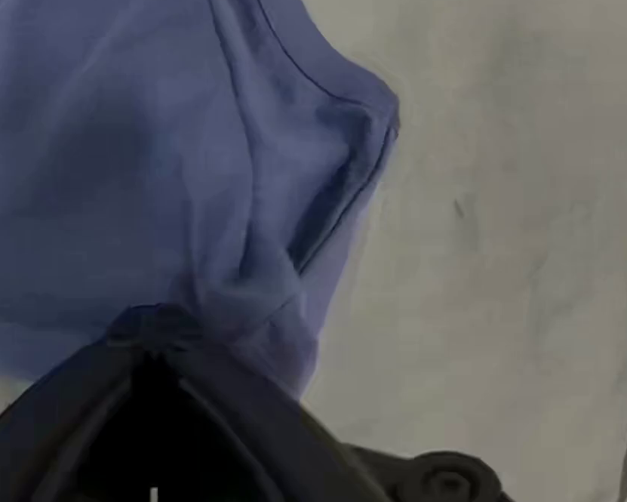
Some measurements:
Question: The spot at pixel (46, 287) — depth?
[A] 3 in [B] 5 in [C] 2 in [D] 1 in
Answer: B

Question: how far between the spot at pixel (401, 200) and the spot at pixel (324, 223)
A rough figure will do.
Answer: 1 in.

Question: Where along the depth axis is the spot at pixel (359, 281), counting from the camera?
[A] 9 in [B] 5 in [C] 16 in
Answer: B

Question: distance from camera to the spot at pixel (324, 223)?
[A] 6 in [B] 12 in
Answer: A

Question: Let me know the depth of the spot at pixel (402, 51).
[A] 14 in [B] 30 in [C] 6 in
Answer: C

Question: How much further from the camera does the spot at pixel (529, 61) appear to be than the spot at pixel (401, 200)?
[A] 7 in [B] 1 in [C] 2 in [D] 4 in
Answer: B

